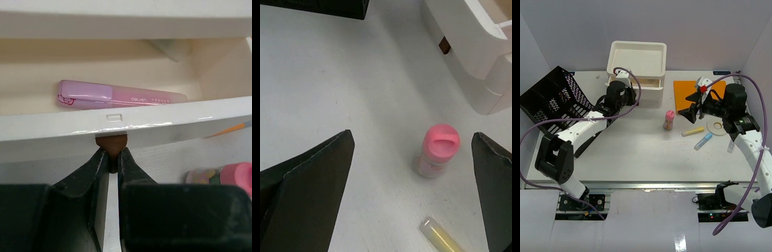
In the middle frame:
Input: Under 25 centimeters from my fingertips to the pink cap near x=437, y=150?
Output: Yes.
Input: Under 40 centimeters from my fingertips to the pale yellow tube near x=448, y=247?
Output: Yes.
